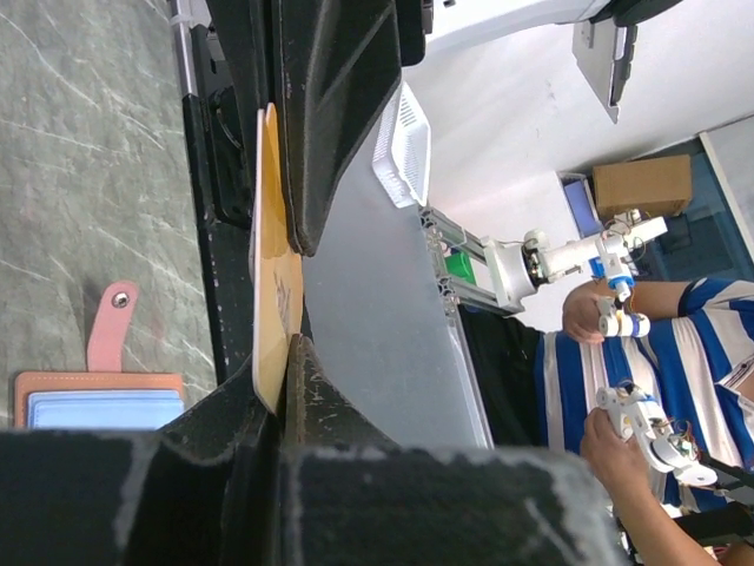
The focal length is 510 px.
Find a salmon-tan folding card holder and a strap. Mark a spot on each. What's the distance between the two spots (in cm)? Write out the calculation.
Salmon-tan folding card holder: pixel (91, 386), depth ≈ 28.1 cm
Strap: pixel (104, 353), depth ≈ 29.6 cm
Offset across the image ≈ 1.7 cm
Depth offset = 29.6 − 28.1 = 1.5 cm
Straight-line distance = √(offset across the image² + depth offset²) = √(1.7² + 1.5²) = 2.3 cm
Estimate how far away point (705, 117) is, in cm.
197.0
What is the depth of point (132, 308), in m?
0.299
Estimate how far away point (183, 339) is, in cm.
35.4
